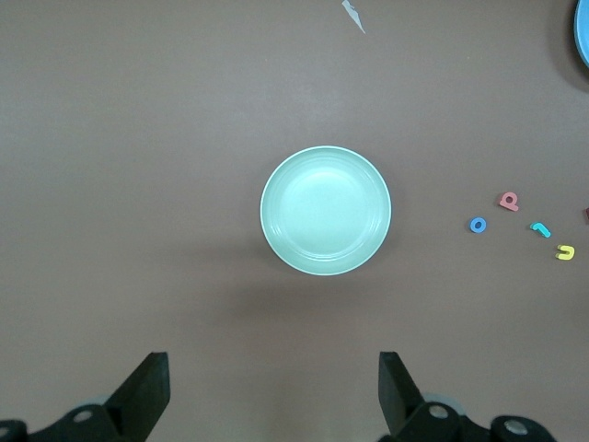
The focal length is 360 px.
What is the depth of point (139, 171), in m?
0.548
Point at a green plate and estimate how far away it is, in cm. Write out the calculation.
Position in the image: (326, 209)
Endpoints: (279, 256), (371, 165)
Apparent size = √((371 - 279)² + (256 - 165)²) = 129 px
Physical size ≈ 19.6 cm
Depth = focal length · physical size / apparent size = 360 · 19.6 / 129 = 54.7 cm
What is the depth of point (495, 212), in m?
0.568
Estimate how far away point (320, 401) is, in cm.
61.9
